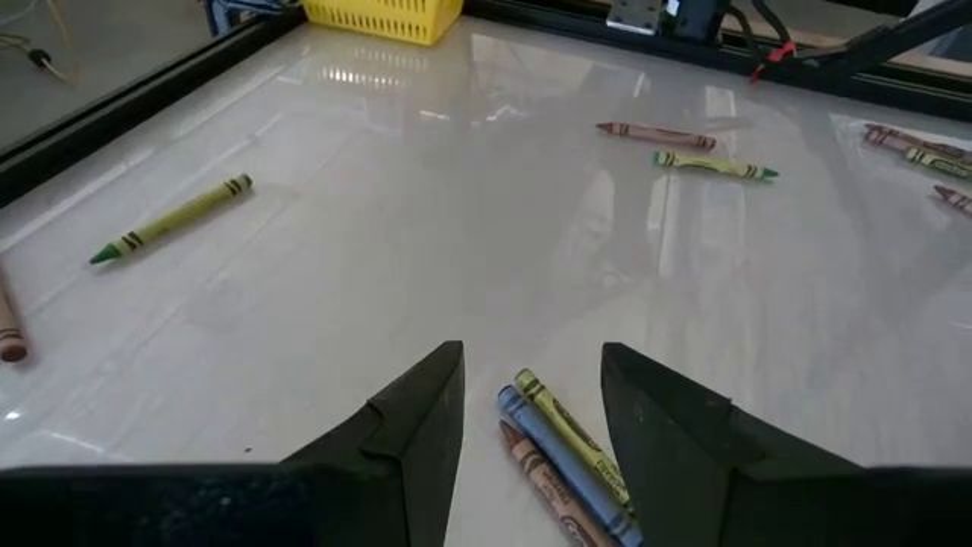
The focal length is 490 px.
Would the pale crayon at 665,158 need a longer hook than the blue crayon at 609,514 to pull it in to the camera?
yes
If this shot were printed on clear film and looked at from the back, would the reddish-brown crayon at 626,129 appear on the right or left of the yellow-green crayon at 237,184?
left
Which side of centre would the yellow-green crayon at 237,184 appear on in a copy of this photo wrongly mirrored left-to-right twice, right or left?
left
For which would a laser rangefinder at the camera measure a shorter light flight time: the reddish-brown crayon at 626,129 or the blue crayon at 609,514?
the blue crayon
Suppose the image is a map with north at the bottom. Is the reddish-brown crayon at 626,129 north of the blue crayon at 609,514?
no
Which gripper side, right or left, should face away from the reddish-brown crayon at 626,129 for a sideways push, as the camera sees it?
left
